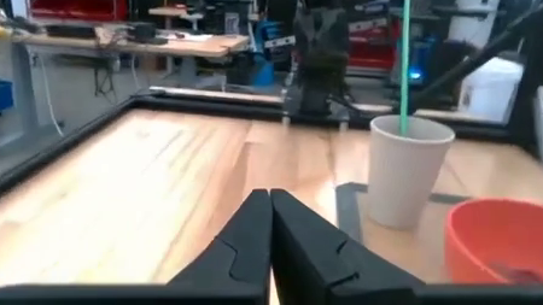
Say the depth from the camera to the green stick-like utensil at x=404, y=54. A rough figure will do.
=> ~50 centimeters
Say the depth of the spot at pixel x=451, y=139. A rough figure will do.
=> ~41 centimeters
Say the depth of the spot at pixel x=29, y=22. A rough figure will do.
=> ~228 centimeters
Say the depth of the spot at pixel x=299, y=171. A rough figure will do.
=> ~56 centimeters
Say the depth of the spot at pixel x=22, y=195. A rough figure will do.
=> ~43 centimeters
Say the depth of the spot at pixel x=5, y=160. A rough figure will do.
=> ~237 centimeters
